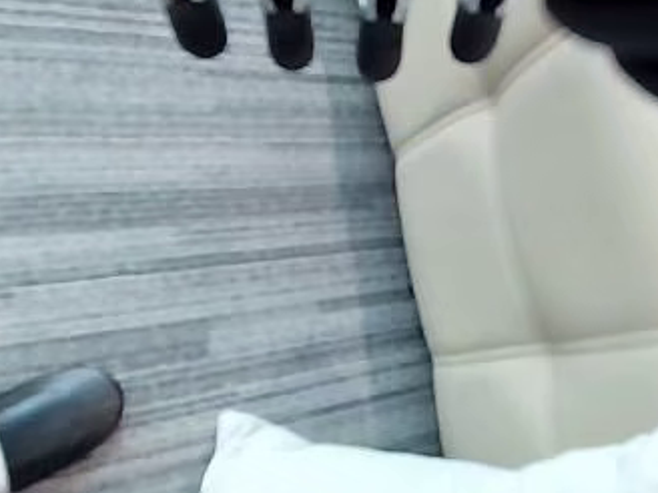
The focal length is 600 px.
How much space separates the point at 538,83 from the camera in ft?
1.26

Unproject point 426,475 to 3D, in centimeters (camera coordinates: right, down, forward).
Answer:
(5.8, 13.4, 36.9)

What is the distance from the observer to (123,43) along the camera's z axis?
56.9 cm

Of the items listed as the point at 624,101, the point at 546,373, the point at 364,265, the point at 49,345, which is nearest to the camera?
the point at 624,101

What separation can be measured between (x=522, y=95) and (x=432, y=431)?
361mm

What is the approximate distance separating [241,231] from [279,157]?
8.6cm

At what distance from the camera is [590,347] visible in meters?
0.37

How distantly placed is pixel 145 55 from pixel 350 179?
0.23m

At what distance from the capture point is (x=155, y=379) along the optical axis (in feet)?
1.75

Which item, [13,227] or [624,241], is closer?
[624,241]

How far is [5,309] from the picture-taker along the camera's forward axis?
504mm

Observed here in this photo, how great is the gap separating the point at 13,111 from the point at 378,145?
343 millimetres

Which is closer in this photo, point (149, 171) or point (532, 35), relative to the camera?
point (532, 35)

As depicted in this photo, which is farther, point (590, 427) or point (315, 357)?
point (315, 357)

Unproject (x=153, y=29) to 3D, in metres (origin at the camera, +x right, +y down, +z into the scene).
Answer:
(-0.169, -0.211, 0.583)

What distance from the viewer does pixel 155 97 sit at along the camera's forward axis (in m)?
0.57

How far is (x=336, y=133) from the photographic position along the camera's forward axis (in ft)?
2.08

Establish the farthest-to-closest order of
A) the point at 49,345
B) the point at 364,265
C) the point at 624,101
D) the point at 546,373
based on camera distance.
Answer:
1. the point at 364,265
2. the point at 49,345
3. the point at 546,373
4. the point at 624,101

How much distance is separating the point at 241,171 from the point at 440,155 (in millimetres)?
200

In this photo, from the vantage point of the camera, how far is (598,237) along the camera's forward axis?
0.35m

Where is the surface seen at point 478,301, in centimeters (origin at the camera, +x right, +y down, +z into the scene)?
(11.7, 4.3, 47.3)

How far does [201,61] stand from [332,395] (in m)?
0.35

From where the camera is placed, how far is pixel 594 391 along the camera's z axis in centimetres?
37.1
